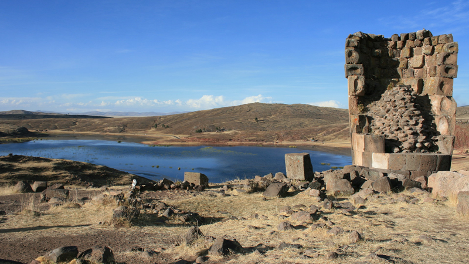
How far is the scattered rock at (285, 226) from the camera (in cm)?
534.8
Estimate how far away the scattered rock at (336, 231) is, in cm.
477.3
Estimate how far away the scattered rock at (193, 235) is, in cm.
473.0
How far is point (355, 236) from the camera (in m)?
4.37
